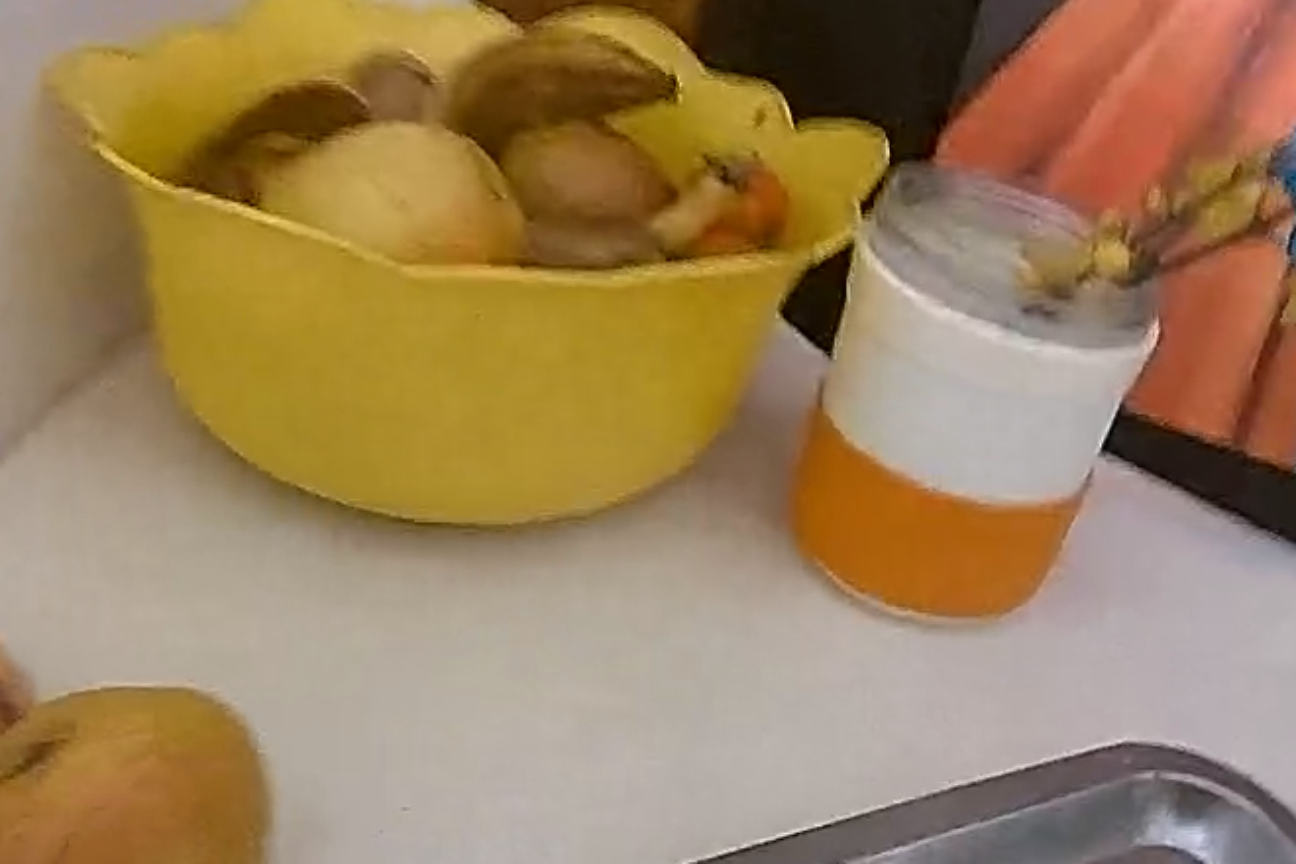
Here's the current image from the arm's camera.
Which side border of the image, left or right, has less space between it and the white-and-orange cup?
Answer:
Right.
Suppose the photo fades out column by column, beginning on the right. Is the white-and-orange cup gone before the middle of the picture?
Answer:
Yes.
